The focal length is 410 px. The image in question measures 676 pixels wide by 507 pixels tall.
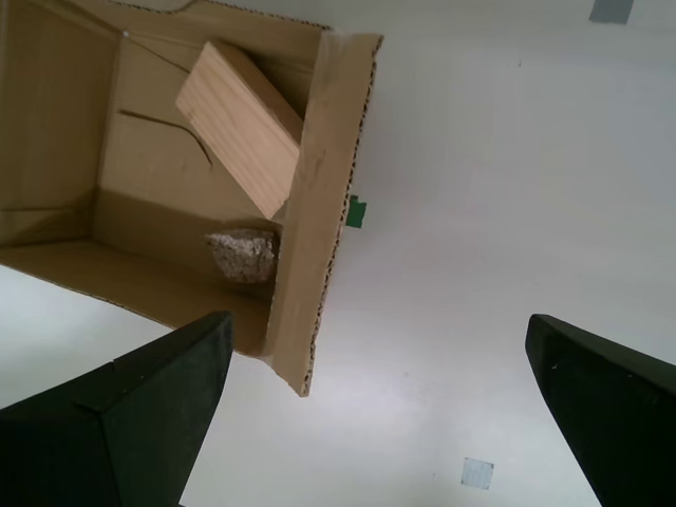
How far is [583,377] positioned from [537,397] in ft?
0.933

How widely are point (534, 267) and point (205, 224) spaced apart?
27.9cm

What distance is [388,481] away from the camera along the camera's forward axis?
370mm

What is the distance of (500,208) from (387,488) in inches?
10.48

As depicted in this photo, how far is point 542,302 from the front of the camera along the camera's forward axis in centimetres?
32.2

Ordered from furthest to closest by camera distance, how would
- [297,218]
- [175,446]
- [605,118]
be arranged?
[605,118] > [297,218] > [175,446]

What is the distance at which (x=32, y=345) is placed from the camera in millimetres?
439

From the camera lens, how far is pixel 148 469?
2.74 inches

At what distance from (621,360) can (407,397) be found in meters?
0.296

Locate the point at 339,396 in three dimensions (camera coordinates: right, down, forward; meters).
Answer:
(-0.005, 0.127, 0.369)

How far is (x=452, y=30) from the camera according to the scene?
309 millimetres

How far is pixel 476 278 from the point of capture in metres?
0.330

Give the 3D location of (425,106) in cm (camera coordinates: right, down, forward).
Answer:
(6.2, -11.6, 32.1)

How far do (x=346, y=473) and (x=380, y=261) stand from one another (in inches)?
7.91

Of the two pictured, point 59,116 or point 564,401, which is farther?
point 59,116

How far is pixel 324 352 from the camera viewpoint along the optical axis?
0.367m

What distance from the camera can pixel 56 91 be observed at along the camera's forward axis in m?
0.323

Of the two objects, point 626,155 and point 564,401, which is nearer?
point 564,401

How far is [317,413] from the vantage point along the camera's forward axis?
37.6 centimetres

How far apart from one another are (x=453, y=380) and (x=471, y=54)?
0.850 feet

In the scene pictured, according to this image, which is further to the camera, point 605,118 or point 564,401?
point 605,118

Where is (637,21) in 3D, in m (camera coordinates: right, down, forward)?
(0.202, -0.162, 0.284)

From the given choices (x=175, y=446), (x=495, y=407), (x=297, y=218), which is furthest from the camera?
(x=495, y=407)
